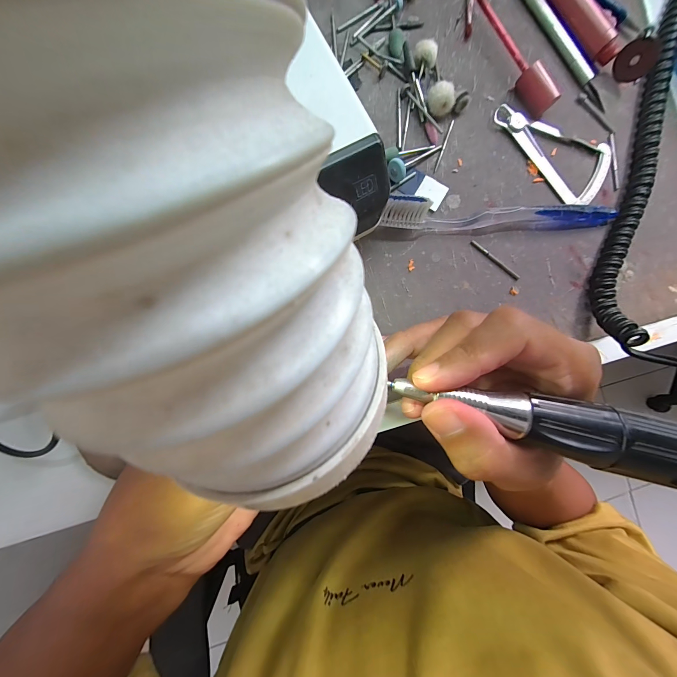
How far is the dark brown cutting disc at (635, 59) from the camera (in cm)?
22.2
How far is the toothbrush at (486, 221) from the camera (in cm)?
20.2
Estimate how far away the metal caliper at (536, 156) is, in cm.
22.0
